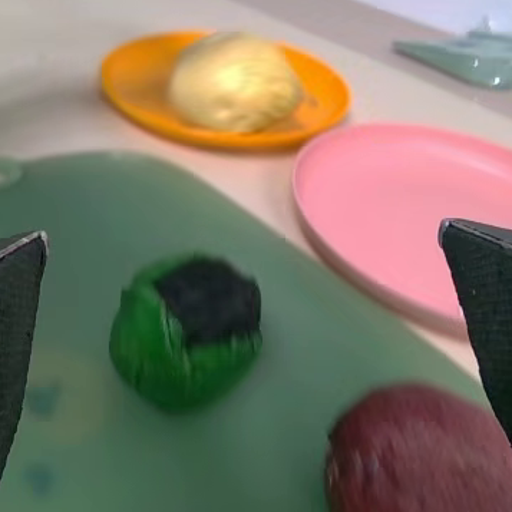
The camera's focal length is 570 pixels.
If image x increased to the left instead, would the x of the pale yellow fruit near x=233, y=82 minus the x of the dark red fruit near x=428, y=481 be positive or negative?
Positive.
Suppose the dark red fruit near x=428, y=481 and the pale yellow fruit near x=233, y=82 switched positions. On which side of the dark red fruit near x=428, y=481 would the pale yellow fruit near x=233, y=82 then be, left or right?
Right.
